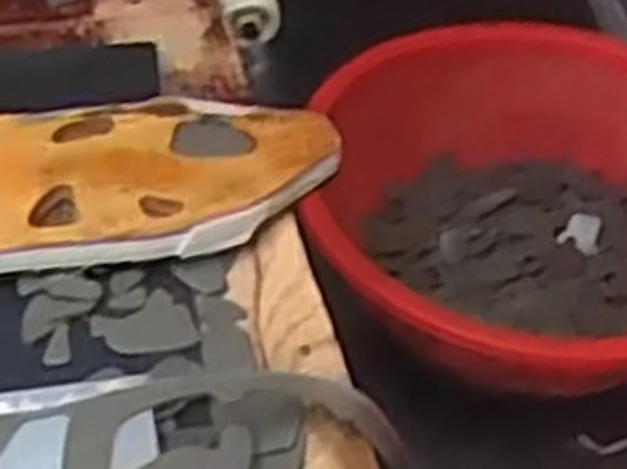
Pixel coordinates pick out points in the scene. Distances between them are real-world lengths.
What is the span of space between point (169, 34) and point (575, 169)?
509 mm

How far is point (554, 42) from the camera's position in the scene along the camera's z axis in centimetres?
116.6

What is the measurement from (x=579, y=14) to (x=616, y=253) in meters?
0.461

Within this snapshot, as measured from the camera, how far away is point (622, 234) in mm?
1111

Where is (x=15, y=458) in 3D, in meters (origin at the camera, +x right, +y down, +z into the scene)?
(-0.118, 0.089, 0.519)

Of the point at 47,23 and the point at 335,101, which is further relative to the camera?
the point at 335,101

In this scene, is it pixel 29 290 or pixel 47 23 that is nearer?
pixel 29 290

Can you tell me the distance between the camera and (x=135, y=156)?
672mm

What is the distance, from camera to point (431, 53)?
3.785 feet

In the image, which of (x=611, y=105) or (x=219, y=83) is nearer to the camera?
(x=219, y=83)

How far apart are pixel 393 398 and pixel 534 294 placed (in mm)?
145

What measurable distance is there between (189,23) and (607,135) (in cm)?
50.5

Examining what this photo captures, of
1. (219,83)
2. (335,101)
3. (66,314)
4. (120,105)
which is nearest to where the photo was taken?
(66,314)

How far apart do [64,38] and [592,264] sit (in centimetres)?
50.5

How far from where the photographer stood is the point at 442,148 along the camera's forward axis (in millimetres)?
1172

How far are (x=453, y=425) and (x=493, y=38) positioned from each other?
1.158ft

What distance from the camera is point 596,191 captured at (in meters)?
1.154

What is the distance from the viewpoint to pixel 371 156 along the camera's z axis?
1149 millimetres

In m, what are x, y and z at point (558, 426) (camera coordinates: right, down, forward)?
(0.193, 0.152, 1.034)

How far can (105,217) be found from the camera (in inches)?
25.14

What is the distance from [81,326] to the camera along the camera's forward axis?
24.49 inches

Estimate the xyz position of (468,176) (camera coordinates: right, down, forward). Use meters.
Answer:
(0.141, -0.053, 1.182)

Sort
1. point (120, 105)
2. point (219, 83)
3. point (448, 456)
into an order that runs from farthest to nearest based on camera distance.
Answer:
point (448, 456) → point (219, 83) → point (120, 105)
